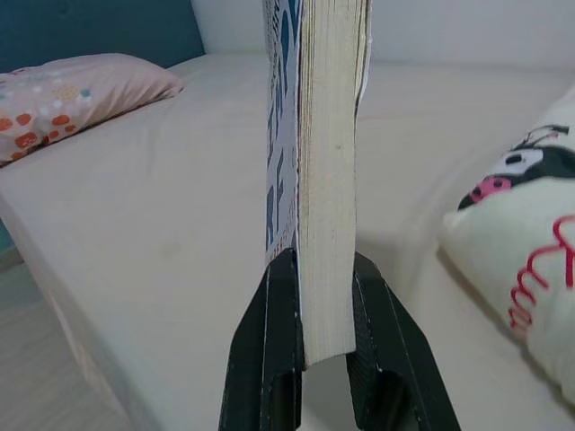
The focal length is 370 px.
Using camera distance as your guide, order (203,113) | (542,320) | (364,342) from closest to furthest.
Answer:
(364,342) → (542,320) → (203,113)

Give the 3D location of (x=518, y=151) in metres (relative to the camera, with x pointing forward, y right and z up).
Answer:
(0.387, 0.243, 0.063)

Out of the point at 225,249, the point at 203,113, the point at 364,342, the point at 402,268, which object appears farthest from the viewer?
the point at 203,113

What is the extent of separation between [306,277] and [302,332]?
11mm

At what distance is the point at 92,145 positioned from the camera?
2.710 feet

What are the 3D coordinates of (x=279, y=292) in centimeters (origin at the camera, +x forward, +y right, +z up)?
(7.8, -0.2, -1.7)

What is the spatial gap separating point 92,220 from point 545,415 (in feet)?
1.896

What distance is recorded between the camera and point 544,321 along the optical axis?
0.219 metres

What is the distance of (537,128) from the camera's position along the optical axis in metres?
0.425

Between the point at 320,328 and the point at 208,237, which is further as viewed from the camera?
the point at 208,237

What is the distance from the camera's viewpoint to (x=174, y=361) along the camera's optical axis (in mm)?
325

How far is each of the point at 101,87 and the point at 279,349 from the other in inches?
40.92

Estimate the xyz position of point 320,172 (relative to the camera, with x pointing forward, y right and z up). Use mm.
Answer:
(83, 7, 9)

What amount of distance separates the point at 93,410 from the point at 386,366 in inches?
37.41

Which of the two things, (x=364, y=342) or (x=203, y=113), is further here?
(x=203, y=113)

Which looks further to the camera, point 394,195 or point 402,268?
point 394,195

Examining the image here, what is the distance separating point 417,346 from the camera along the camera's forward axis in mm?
70

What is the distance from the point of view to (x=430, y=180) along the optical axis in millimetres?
463

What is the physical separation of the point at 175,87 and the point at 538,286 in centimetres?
99.1

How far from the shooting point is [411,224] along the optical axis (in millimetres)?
397

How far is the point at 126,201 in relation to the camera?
1.921ft

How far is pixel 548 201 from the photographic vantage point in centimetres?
24.5

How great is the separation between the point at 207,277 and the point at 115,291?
114 mm
